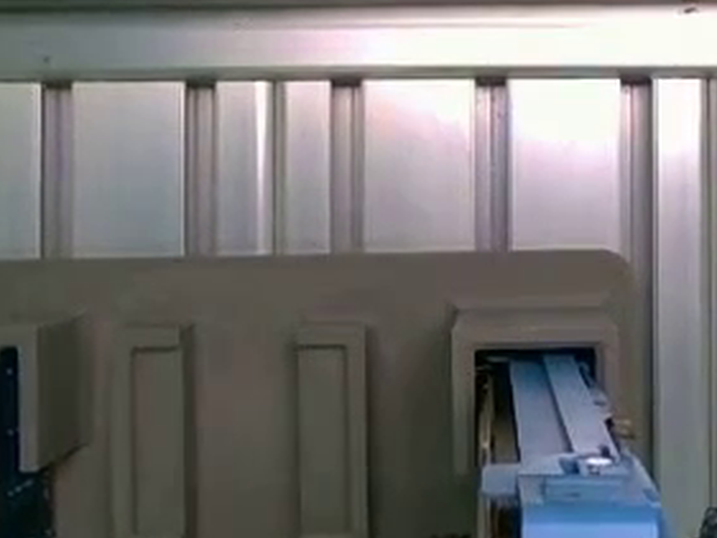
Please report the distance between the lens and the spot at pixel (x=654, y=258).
It's roughly 268mm from the lens.

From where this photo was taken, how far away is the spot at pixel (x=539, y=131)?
It's 269mm away.

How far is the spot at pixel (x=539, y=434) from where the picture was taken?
Roughly 173mm from the viewpoint.

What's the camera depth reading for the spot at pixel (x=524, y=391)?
Maybe 207mm.

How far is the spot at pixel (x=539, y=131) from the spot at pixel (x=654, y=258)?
Around 47mm, point to point.

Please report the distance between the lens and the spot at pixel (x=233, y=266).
Around 275mm.

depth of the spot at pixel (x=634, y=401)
Roughly 267mm from the viewpoint.

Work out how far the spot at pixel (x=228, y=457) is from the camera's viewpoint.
The camera is 279mm from the spot at pixel (x=228, y=457).

